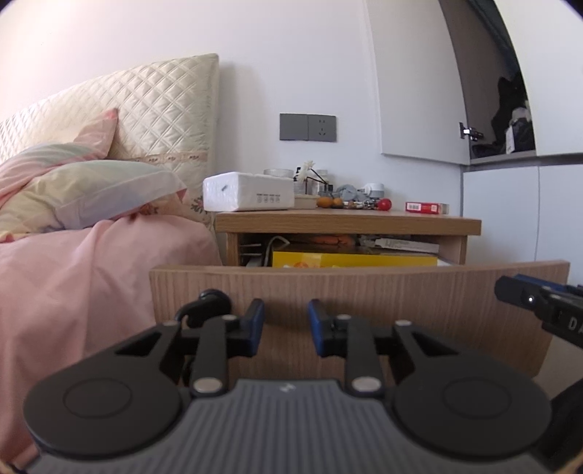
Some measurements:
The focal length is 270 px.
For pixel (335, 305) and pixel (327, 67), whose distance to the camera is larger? pixel (327, 67)
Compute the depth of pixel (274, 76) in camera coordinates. about 0.719 metres
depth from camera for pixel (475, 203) about 0.717 metres
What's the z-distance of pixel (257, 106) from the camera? about 0.734 metres
